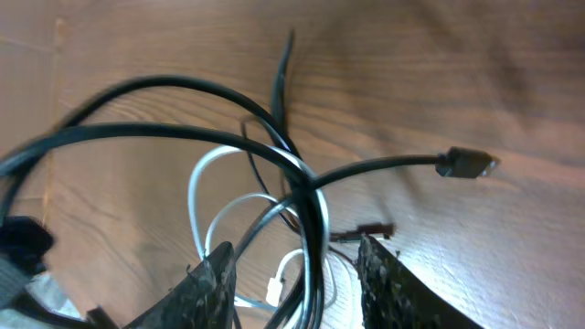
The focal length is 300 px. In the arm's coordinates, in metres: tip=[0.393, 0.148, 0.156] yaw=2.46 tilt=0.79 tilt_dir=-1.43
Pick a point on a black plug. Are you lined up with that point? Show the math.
Black plug: at (468, 164)
Spot straight below the gripper: (418, 221)
Error right in the picture ≈ 0.035 m
Error up in the picture ≈ 0.043 m
Picture right, in the arm's axes = (cos(yaw), sin(yaw)) = (cos(2.46), sin(2.46)) = (-0.777, 0.630)
Picture up, in the arm's axes = (-sin(yaw), cos(yaw)) = (-0.630, -0.777)
Move = error right × picture right + error up × picture up = 0.035 × (-0.777, 0.630) + 0.043 × (-0.630, -0.777) = (-0.054, -0.011) m
New position = tip + move = (0.393, 0.148) + (-0.054, -0.011) = (0.339, 0.137) m
Distance to move = √((-0.054)² + (-0.011)²) = 0.055 m
Lined up (within 0.02 m)? 0.055 ≥ 0.02, so no
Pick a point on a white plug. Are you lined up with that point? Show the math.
White plug: at (275, 284)
Spot straight below the gripper: (418, 221)
Error right in the picture ≈ -0.145 m
Error up in the picture ≈ -0.078 m
Picture right, in the arm's axes = (cos(yaw), sin(yaw)) = (cos(2.46), sin(2.46)) = (-0.777, 0.630)
Picture up, in the arm's axes = (-sin(yaw), cos(yaw)) = (-0.630, -0.777)
Move = error right × picture right + error up × picture up = -0.145 × (-0.777, 0.630) + (-0.078) × (-0.630, -0.777) = (0.162, -0.031) m
New position = tip + move = (0.393, 0.148) + (0.162, -0.031) = (0.555, 0.117) m
Distance to move = √(0.162² + (-0.031)²) = 0.165 m
Lined up (within 0.02 m)? 0.165 ≥ 0.02, so no
